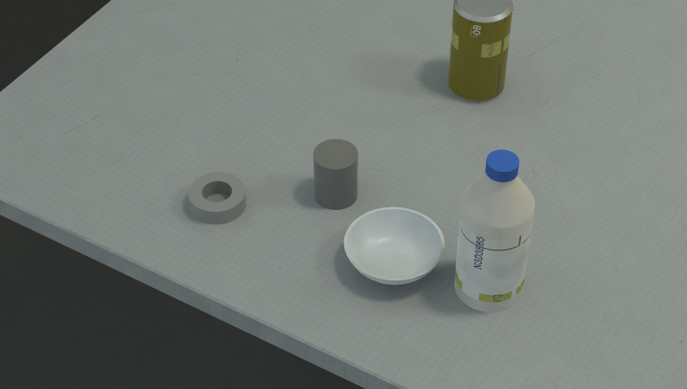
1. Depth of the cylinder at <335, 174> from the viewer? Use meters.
1.35
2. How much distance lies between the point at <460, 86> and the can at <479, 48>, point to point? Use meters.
0.06
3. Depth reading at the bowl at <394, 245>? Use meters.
1.34
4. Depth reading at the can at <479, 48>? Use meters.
1.45
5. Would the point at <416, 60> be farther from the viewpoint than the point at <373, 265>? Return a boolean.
true
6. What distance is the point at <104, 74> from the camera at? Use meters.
1.55
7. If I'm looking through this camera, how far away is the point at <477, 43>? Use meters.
1.44
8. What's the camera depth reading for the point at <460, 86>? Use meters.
1.50
